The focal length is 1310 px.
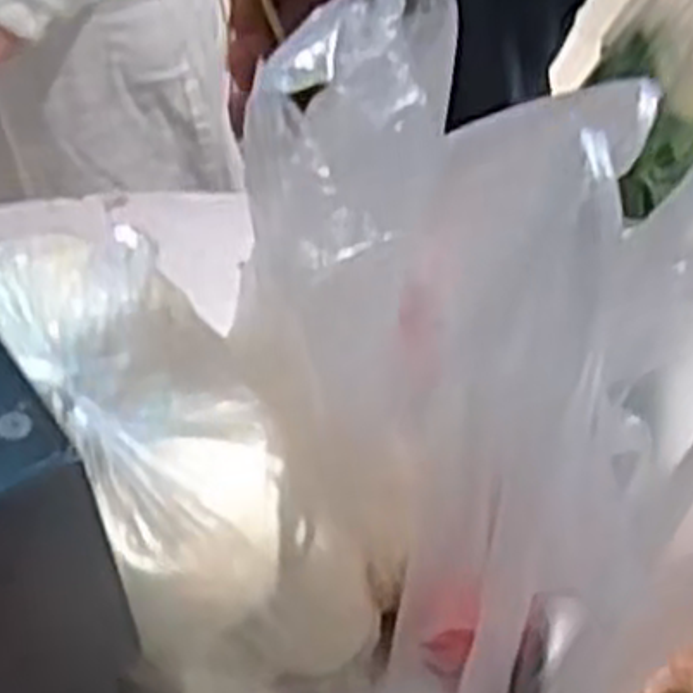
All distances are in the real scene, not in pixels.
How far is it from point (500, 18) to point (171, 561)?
901 mm

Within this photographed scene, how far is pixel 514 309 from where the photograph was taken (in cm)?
48.8

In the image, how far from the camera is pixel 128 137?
108.1 cm

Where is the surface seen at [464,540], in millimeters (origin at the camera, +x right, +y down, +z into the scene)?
(50, 81, 546)

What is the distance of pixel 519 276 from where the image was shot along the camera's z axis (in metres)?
0.487

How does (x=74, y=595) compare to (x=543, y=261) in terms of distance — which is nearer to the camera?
(x=543, y=261)

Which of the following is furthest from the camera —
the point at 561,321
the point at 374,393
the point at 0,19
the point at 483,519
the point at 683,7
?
the point at 683,7

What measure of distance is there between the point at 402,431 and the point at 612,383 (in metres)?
0.100

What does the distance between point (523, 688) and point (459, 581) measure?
0.385 ft

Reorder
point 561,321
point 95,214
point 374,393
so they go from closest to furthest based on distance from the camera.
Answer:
point 561,321 → point 374,393 → point 95,214

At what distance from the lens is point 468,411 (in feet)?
1.670

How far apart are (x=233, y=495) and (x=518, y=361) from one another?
0.148 m

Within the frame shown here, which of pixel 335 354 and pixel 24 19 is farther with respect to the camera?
pixel 24 19

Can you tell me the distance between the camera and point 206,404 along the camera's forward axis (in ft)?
1.930

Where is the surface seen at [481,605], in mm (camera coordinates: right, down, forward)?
(59, 113, 562)

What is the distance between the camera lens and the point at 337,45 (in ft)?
1.619

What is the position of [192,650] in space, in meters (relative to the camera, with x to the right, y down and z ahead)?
(-0.070, 0.138, 0.594)

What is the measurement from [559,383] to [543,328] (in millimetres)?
23

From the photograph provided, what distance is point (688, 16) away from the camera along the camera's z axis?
1368 mm

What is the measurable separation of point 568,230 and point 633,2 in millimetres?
1044

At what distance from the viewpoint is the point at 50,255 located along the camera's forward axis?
636mm

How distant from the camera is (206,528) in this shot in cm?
56.1

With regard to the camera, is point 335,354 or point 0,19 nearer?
point 335,354
